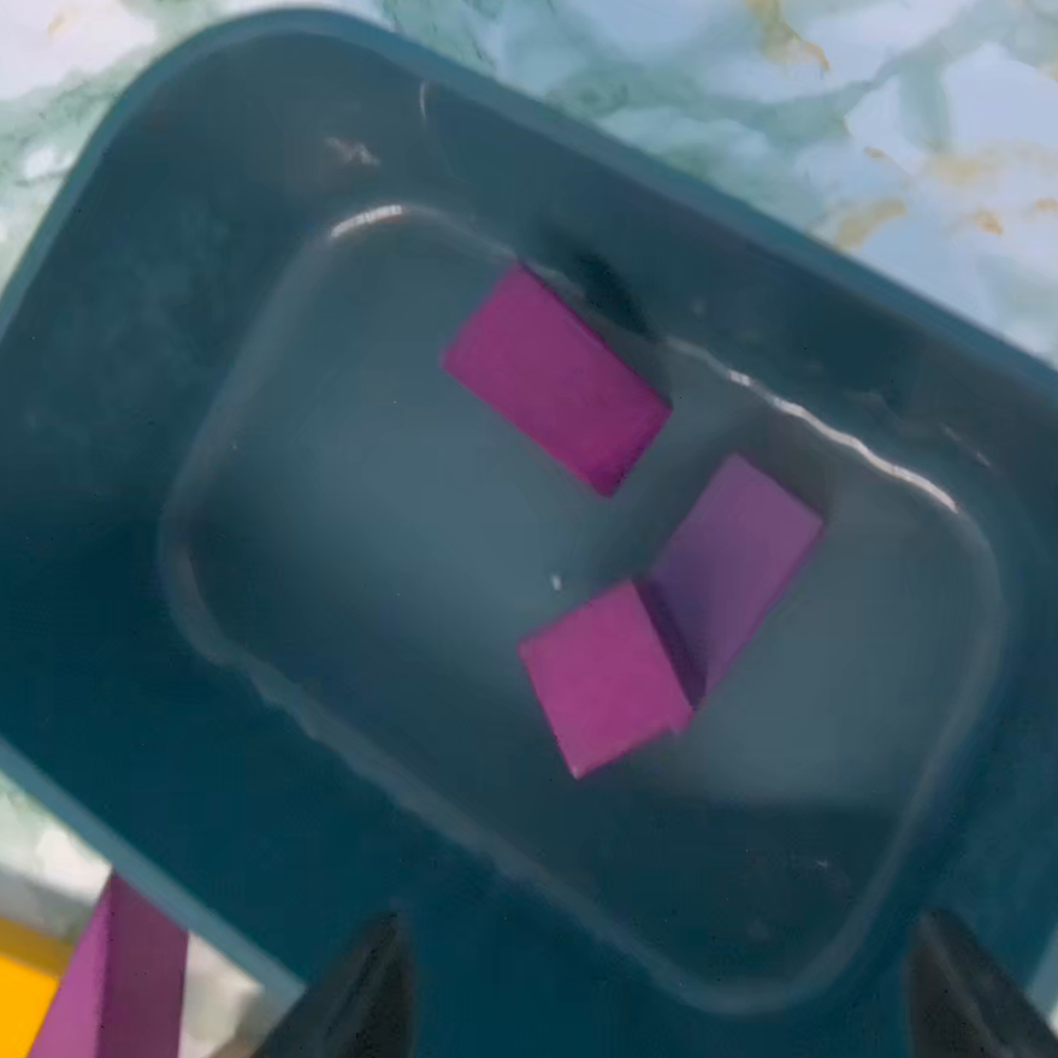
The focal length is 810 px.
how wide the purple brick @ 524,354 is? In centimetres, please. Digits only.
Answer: 2.9
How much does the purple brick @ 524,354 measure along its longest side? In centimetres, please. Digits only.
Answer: 5.4
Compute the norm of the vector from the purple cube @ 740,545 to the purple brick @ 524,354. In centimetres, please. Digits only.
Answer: 6.8
